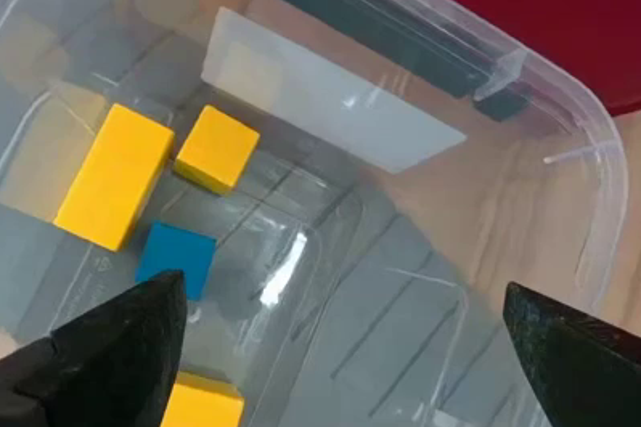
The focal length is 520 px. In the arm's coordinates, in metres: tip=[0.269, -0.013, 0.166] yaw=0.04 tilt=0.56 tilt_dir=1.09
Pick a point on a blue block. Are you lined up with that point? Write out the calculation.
Blue block: pixel (180, 251)
Where the gripper would land: (216, 279)
Offset right in the picture ≈ -0.020 m
Offset up in the picture ≈ 0.014 m
Picture right, in the arm's axes = (cos(yaw), sin(yaw)) = (cos(0.04), sin(0.04)) = (0.999, 0.040)
Picture up, in the arm's axes = (-sin(yaw), cos(yaw)) = (-0.040, 0.999)
Move = offset right * picture right + offset up * picture up = -0.020 * (0.999, 0.040) + 0.014 * (-0.040, 0.999) = (-0.021, 0.013) m
New position = tip + move = (0.269, -0.013) + (-0.021, 0.013) = (0.248, 0.000) m
Distance to move = sqrt((-0.021)^2 + 0.013^2) = 0.025 m
Lined up (within 0.02 m)? 0.025 >= 0.02, so no
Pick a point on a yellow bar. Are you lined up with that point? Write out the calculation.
Yellow bar: pixel (105, 199)
Where the gripper would land: (216, 279)
Offset right in the picture ≈ -0.056 m
Offset up in the picture ≈ 0.035 m
Picture right, in the arm's axes = (cos(yaw), sin(yaw)) = (cos(0.04), sin(0.04)) = (0.999, 0.040)
Picture up, in the arm's axes = (-sin(yaw), cos(yaw)) = (-0.040, 0.999)
Move = offset right * picture right + offset up * picture up = -0.056 * (0.999, 0.040) + 0.035 * (-0.040, 0.999) = (-0.057, 0.033) m
New position = tip + move = (0.269, -0.013) + (-0.057, 0.033) = (0.212, 0.020) m
Distance to move = sqrt((-0.057)^2 + 0.033^2) = 0.066 m
Lined up (within 0.02 m)? 0.066 >= 0.02, so no
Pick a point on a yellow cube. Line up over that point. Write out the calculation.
Yellow cube: pixel (219, 143)
Where the gripper would land: (216, 279)
Offset right in the picture ≈ -0.004 m
Offset up in the picture ≈ 0.064 m
Picture right, in the arm's axes = (cos(yaw), sin(yaw)) = (cos(0.04), sin(0.04)) = (0.999, 0.040)
Picture up, in the arm's axes = (-sin(yaw), cos(yaw)) = (-0.040, 0.999)
Move = offset right * picture right + offset up * picture up = -0.004 * (0.999, 0.040) + 0.064 * (-0.040, 0.999) = (-0.007, 0.064) m
New position = tip + move = (0.269, -0.013) + (-0.007, 0.064) = (0.262, 0.051) m
Distance to move = sqrt((-0.007)^2 + 0.064^2) = 0.064 m
Lined up before the move (within 0.02 m)? 0.064 >= 0.02, so no
